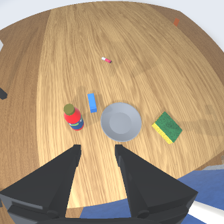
In the wrist camera frame, the gripper points at the block seen at <92, 103> by going up.
The axial distance from the jaws to the plate seen at <120, 122> is 303 mm.
Distance from the fingertips to the bottle seen at <73, 117>: 216 mm.
For the fingertips to be even with the sponge seen at <167, 128>, the arm must advance 250 mm.
